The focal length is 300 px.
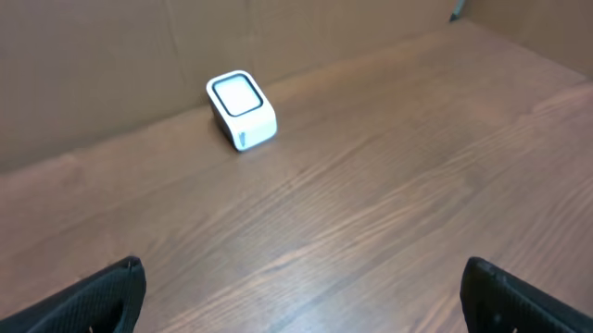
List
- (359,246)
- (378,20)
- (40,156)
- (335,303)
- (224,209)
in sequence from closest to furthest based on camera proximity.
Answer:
(335,303), (359,246), (224,209), (40,156), (378,20)

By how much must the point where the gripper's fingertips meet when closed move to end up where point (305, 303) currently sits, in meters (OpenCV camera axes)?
(0.011, 0.145, 0.298)

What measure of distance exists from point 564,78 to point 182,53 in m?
0.90

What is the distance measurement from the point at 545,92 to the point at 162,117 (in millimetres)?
868

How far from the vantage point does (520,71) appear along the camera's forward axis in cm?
75.7

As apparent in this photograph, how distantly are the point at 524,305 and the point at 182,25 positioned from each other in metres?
0.59

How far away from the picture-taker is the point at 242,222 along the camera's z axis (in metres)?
0.47

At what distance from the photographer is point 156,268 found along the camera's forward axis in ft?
1.37

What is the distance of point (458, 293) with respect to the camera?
0.09 m

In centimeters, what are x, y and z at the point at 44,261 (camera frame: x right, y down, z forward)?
(-35.5, 13.2, 41.8)

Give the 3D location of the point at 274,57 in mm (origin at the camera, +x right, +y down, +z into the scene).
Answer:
(-51, -243, 664)

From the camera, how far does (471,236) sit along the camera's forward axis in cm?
46.1

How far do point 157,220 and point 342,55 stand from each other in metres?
0.58

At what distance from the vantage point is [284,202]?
49.3 cm

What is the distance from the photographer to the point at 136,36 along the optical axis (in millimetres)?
491

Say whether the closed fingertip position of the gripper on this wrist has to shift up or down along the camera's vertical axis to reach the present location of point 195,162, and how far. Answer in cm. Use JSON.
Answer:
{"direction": "up", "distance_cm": 4.4}

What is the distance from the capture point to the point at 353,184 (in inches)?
20.41

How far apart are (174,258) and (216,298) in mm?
87

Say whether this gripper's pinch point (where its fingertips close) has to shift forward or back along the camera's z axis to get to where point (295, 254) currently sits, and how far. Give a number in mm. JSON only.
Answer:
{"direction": "forward", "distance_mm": 340}

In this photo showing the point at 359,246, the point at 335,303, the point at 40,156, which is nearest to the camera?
the point at 335,303

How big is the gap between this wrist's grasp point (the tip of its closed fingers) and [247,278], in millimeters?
345

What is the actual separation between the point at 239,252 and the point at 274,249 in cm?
5.1

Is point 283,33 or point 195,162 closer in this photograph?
point 195,162

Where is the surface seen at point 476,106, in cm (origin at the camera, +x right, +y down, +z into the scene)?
(39.7, -13.6, 66.3)

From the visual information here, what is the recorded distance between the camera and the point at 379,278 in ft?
1.37

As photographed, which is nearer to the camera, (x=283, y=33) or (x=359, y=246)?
(x=359, y=246)

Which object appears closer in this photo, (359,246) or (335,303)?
(335,303)
